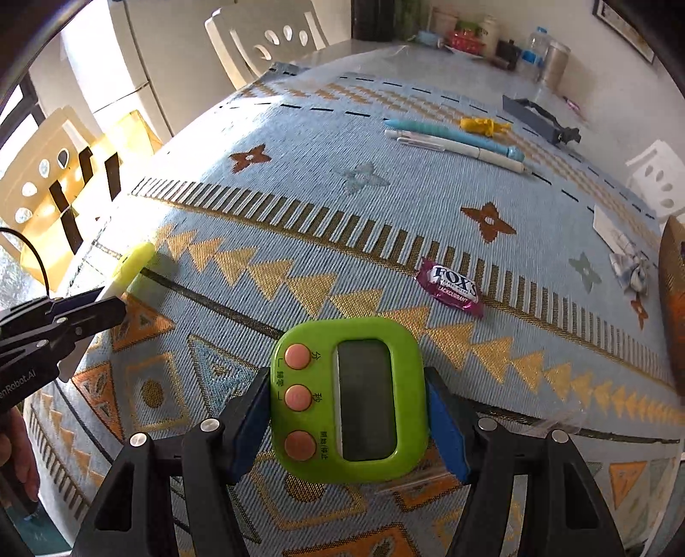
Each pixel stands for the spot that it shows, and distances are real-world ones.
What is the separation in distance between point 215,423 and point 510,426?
13.8 cm

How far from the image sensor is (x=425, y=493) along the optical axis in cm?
9.9

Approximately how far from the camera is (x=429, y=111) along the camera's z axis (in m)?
0.230

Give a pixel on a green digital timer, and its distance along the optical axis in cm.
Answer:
(349,398), 10.0 cm

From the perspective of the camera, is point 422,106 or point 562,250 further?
point 422,106

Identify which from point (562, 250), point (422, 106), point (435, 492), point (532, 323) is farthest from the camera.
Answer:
point (422, 106)

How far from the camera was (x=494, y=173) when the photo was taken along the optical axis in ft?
0.611

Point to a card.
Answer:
(608, 229)

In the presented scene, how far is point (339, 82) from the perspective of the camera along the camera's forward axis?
266mm

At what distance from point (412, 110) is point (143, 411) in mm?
359

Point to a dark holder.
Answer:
(541,120)

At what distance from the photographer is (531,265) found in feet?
0.487

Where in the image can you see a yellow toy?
(483, 125)

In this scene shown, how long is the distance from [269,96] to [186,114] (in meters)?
0.754

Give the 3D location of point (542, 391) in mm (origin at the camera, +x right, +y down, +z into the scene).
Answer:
(114, 51, 115)

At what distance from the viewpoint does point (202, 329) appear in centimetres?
13.3

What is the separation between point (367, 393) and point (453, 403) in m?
0.034

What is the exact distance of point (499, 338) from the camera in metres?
0.129

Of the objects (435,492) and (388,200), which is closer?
(435,492)

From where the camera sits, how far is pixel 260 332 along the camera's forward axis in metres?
0.133

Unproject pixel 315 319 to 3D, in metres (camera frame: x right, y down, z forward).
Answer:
(-0.016, 0.008, 0.135)

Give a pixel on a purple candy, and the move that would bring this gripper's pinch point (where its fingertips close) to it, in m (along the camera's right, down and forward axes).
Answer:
(453,287), offset (0.055, -0.045, 0.000)
